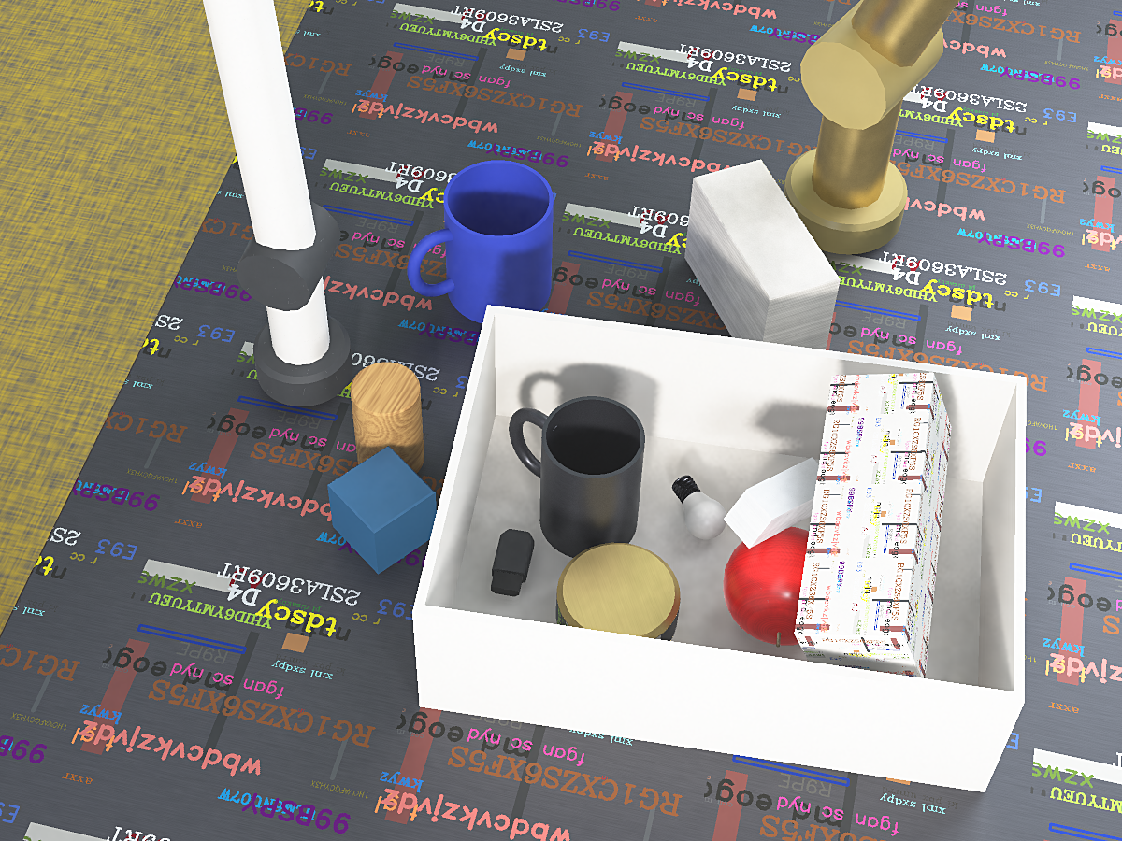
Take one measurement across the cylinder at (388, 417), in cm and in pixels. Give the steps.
Physical span ≈ 4.8 cm
Opposite edges: (354, 420), (421, 416)
Span in pixels = √((421 − 354)² + (420 − 416)²) = 67 px
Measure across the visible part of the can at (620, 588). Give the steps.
Physical span ≈ 8.4 cm
Opposite edges: (559, 579), (680, 597)
Span in pixels = √((680 − 559)² + (597 − 579)²) = 122 px
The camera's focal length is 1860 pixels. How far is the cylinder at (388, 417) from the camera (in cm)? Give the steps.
Distance = focal length × physical span ÷ span in pixels = 1860 × 4.8 ÷ 67 = 133.3 cm
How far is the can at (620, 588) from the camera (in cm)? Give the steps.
Distance = focal length × physical span ÷ span in pixels = 1860 × 8.4 ÷ 122 = 128.1 cm
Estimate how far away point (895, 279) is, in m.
1.510
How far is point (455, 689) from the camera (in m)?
1.234
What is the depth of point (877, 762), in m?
1.221
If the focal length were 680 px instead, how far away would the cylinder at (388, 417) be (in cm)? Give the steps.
Distance = focal length × physical span ÷ span in pixels = 680 × 4.8 ÷ 67 = 48.7 cm
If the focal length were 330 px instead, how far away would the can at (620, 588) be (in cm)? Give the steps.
Distance = focal length × physical span ÷ span in pixels = 330 × 8.4 ÷ 122 = 22.7 cm
